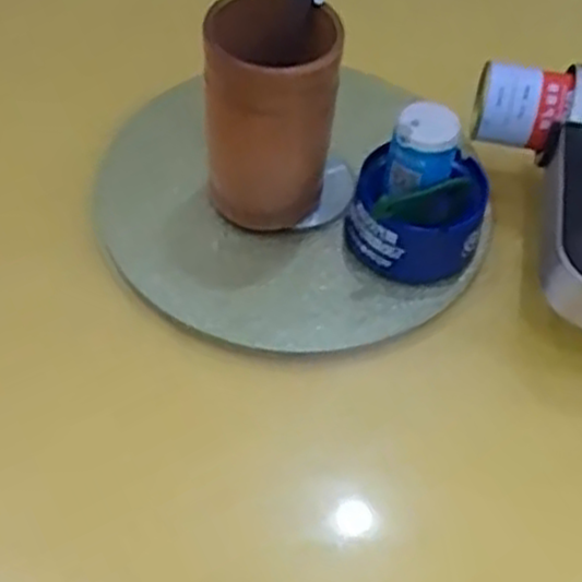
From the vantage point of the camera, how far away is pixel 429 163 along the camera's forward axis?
25.50 inches

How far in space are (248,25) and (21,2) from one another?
0.522 meters

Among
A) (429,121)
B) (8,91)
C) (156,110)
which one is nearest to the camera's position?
(429,121)

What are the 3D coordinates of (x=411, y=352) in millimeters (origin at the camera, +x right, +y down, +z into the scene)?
(93, 47, 649)

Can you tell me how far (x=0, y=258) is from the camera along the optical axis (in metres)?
1.256

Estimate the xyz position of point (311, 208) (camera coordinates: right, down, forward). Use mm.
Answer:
(18, -71, 724)

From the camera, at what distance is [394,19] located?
1.156 meters

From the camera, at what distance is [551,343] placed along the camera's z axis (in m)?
0.685

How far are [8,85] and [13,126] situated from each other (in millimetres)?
58

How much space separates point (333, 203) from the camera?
2.429 feet

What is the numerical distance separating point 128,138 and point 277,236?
19.1 cm

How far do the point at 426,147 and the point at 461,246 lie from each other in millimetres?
87

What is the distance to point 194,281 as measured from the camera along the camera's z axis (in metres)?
0.681

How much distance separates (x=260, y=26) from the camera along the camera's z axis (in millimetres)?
639

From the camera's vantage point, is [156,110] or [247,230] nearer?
[247,230]

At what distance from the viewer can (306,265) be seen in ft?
2.307

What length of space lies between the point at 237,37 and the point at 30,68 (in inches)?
22.26

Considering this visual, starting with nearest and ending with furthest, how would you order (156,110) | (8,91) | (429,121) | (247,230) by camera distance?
(429,121) < (247,230) < (156,110) < (8,91)

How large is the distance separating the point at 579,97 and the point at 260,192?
0.280 metres

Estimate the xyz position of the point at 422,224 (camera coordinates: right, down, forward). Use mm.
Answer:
(103, -52, 663)

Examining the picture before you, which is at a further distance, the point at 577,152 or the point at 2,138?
the point at 2,138

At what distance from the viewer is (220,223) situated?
716mm

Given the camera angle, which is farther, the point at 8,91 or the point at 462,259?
the point at 8,91
